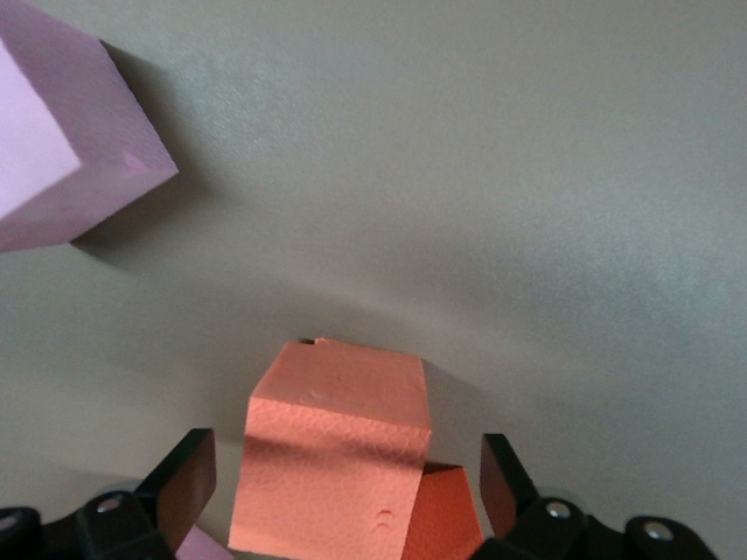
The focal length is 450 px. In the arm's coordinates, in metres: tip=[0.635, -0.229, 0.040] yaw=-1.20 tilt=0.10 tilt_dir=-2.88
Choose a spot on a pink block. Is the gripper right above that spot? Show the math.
Pink block: pixel (339, 419)
Going straight down, the gripper lands at: (348, 455)
Offset right in the image ≈ -0.002 m
Offset up in the image ≈ 0.023 m
Image right, in the arm's axes = (cos(yaw), sin(yaw)) = (cos(-1.20), sin(-1.20)) = (0.362, -0.932)
Image up, in the arm's axes = (-sin(yaw), cos(yaw)) = (0.932, 0.362)
Move = offset right * image right + offset up * image up = -0.002 * (0.362, -0.932) + 0.023 * (0.932, 0.362) = (0.021, 0.010) m
Target = tip + move = (0.635, -0.229) + (0.021, 0.010) = (0.656, -0.219) m
Distance to move = sqrt(0.021^2 + 0.010^2) = 0.023 m
Lined up (within 0.02 m)? 0.023 >= 0.02, so no
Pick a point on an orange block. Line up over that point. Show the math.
Orange block: pixel (445, 525)
Going straight down, the gripper lands at: (348, 455)
Offset right in the image ≈ 0.037 m
Offset up in the image ≈ -0.040 m
Image right, in the arm's axes = (cos(yaw), sin(yaw)) = (cos(-1.20), sin(-1.20)) = (0.362, -0.932)
Image up, in the arm's axes = (-sin(yaw), cos(yaw)) = (0.932, 0.362)
Move = offset right * image right + offset up * image up = 0.037 * (0.362, -0.932) + (-0.040) * (0.932, 0.362) = (-0.024, -0.049) m
Target = tip + move = (0.635, -0.229) + (-0.024, -0.049) = (0.611, -0.278) m
Distance to move = sqrt((-0.024)^2 + (-0.049)^2) = 0.055 m
Lined up already (within 0.02 m)? 0.055 >= 0.02, so no
